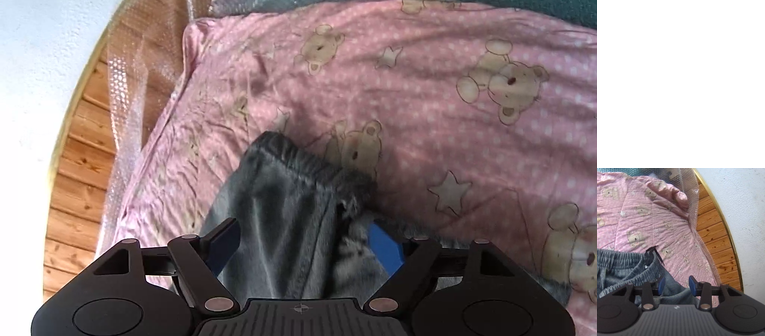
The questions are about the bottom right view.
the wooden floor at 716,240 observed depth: 0.603 m
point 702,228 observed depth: 0.605 m
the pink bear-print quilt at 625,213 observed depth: 0.227 m
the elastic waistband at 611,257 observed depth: 0.150 m
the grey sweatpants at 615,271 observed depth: 0.154 m
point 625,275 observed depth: 0.164 m
